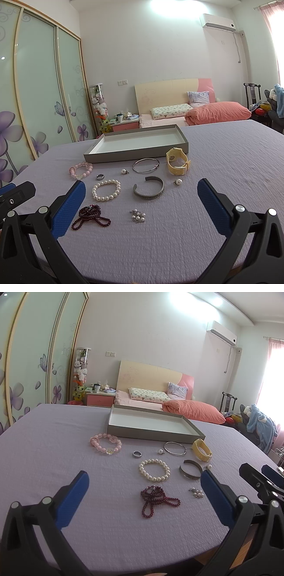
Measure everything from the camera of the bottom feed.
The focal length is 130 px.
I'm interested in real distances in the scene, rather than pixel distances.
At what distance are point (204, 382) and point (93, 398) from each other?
229.6cm

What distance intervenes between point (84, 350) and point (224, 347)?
2.99 m

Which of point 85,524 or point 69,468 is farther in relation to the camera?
point 69,468

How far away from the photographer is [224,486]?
7.6cm

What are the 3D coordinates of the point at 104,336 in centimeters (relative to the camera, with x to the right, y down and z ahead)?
(-66.0, -167.1, 179.6)

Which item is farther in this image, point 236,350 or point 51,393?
point 236,350

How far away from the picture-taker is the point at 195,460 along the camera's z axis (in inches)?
13.96

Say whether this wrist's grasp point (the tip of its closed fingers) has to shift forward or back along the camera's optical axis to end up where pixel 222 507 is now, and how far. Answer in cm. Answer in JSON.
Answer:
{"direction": "back", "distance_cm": 6.5}

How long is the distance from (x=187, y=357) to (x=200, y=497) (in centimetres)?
272.5

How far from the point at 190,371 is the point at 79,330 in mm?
2266

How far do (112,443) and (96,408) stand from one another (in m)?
0.28

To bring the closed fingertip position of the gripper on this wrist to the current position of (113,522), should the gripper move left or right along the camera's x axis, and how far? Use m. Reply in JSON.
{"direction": "left", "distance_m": 0.047}

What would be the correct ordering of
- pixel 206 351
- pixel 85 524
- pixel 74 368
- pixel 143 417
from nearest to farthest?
1. pixel 85 524
2. pixel 143 417
3. pixel 74 368
4. pixel 206 351

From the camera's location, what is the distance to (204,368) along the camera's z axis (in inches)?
95.64

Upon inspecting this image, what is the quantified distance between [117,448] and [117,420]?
0.605 feet

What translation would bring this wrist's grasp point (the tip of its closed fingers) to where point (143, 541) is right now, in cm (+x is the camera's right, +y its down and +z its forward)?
(-0.3, 11.6, 1.4)

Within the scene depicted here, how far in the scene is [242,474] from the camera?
0.12m

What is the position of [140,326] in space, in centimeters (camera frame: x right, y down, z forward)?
(-3.3, -190.5, 182.5)

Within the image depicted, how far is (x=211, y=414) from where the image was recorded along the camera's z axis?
4.676ft

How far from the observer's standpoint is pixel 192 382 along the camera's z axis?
8.086 ft

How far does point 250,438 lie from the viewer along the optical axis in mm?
1590

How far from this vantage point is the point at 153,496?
0.22 m

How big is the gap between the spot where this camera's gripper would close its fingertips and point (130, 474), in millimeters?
146

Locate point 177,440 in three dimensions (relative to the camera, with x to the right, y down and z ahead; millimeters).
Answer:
(113, 21, 419)

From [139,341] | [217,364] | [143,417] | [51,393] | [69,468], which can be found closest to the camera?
[69,468]

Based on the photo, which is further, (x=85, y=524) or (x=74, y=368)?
(x=74, y=368)

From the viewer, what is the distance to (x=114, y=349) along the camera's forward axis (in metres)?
1.95
